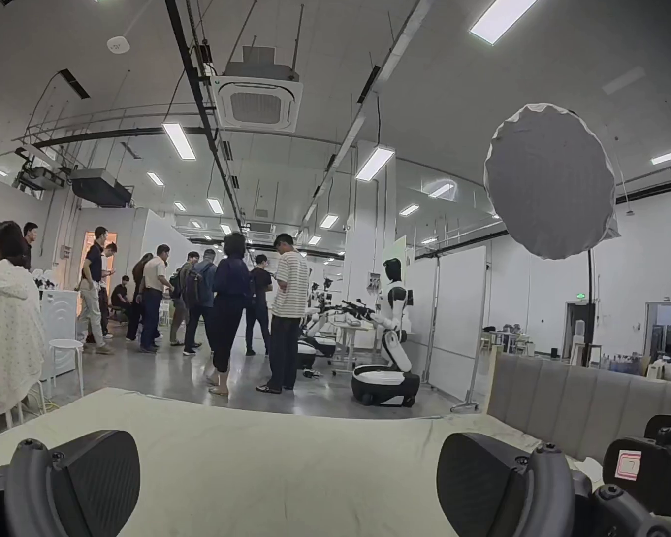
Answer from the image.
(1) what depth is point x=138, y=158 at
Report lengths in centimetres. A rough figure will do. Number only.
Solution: 684
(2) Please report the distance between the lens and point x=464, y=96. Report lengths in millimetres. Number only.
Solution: 4479
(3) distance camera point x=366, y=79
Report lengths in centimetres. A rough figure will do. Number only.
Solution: 459
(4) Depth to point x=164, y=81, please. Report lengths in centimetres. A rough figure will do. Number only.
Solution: 391
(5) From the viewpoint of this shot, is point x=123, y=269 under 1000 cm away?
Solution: Yes.
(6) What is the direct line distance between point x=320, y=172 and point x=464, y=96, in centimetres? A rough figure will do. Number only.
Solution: 461
